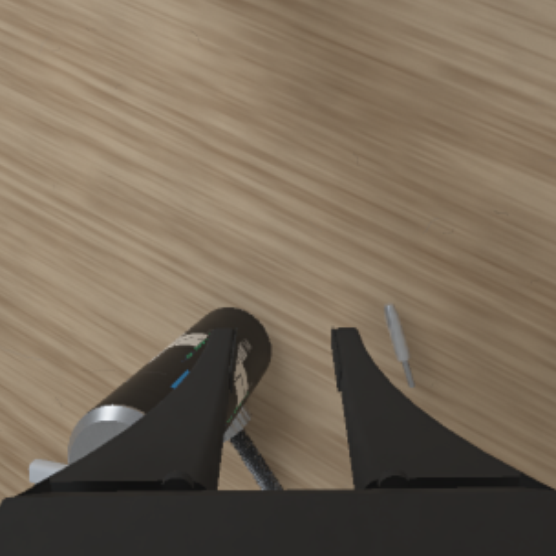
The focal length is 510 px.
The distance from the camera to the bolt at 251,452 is 34.5 centimeters.
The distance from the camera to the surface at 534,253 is 28.3 centimeters.
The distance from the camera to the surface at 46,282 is 37.7 centimeters.
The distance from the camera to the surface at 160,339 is 36.3 centimeters.
